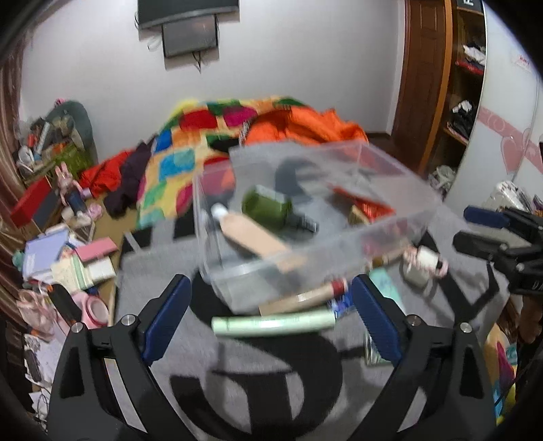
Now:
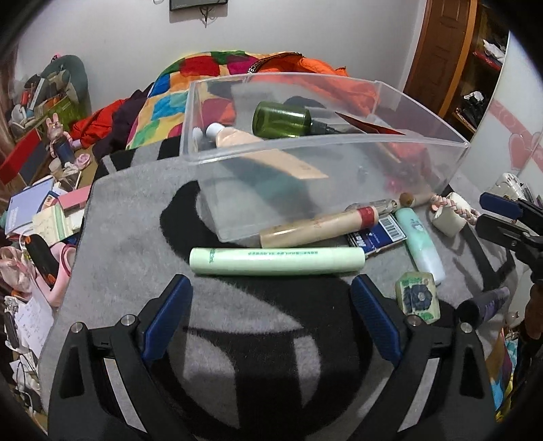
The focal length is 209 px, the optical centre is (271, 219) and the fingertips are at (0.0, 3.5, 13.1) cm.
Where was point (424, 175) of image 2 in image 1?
[400, 229]
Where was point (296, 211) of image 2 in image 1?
[285, 283]
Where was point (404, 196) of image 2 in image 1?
[374, 261]
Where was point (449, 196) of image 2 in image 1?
[418, 252]
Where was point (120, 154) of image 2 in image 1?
[140, 232]
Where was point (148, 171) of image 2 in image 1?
[168, 252]
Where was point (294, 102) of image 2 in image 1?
[285, 167]
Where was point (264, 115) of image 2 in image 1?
[257, 202]
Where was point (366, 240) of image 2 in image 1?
[339, 304]
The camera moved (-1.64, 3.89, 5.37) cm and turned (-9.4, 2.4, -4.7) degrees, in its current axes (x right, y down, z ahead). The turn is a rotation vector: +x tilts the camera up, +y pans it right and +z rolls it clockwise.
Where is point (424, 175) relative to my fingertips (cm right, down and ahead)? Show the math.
In image 1: (400, 229)
Lens distortion: too large to triangulate
Estimated depth ≈ 15.0 cm
Right of the camera ≈ 13.9 cm
Down from the camera ≈ -3.9 cm
Offset = (right, down, depth) - fingertips = (13.9, -3.9, 15.0) - (0.0, 3.5, 13.1) = (13.9, -7.4, 1.9) cm
Between the fingers? no
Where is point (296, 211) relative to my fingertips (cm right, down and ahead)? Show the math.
In image 1: (285, 283)
Lens distortion: too large to triangulate
Estimated depth ≈ 13.6 cm
Right of the camera = (x - centre x) * depth / focal length = (296 - 271) * 13.6 / 209 = 1.6 cm
Down from the camera = (y - centre y) * depth / focal length = (211 - 219) * 13.6 / 209 = -0.5 cm
Offset = (right, down, depth) - fingertips = (1.6, -0.5, 13.6) - (0.0, 3.5, 13.1) = (1.6, -4.0, 0.5) cm
Between the fingers? no
